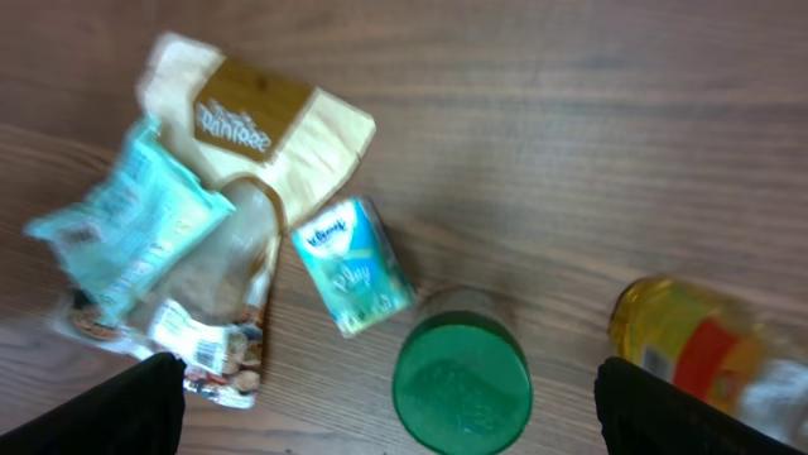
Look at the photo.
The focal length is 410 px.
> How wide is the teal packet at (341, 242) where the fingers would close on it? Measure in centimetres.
5.2 centimetres
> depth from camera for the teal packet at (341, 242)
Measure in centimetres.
25.4 centimetres
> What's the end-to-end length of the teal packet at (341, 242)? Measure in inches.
3.0 inches
